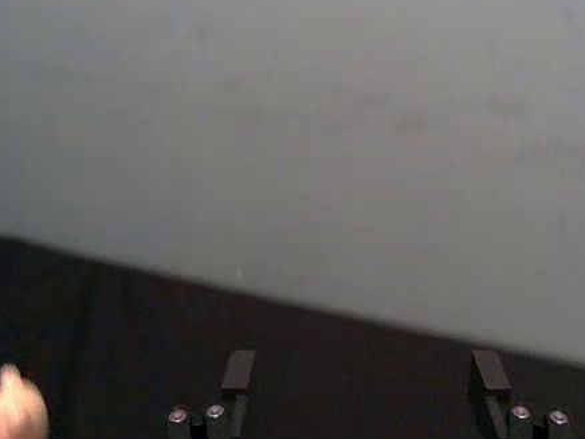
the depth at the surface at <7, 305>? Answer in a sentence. The depth is 0.459 m.
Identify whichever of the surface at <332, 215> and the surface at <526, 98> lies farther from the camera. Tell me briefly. Probably the surface at <332, 215>.
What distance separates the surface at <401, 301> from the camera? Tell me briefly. Approximately 0.422 m.
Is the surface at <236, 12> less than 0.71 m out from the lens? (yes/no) Yes
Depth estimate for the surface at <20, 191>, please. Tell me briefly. Maybe 0.546 m.
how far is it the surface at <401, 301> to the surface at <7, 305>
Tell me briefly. About 0.325 m.
